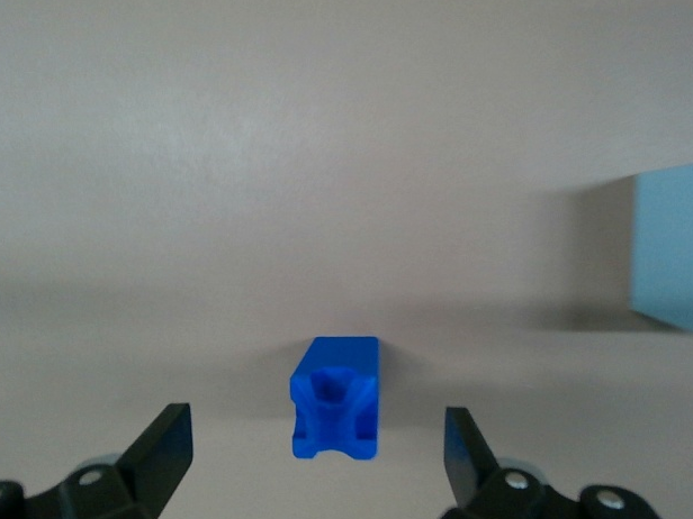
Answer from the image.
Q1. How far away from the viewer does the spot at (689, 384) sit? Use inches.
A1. 11 in

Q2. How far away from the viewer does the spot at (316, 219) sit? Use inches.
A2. 12 in

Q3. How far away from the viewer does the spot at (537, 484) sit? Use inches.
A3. 4 in

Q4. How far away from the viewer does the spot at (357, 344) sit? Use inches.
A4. 11 in

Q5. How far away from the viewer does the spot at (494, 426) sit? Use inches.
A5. 12 in

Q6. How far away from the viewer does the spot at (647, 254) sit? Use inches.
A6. 11 in

